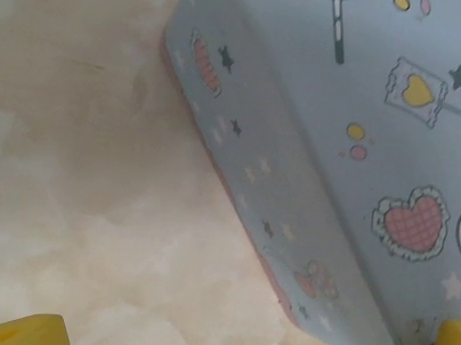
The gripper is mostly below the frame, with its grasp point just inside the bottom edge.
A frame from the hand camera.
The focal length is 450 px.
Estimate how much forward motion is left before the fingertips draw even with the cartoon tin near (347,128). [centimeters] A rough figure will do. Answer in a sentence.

The cartoon tin near (347,128) lies ahead of the gripper tips, along the gripper axis, by 2 centimeters.

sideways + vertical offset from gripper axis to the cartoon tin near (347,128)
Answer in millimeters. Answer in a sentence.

To line the gripper up with the cartoon tin near (347,128) in its own frame, it should move 19 millimeters to the right and 40 millimeters up.

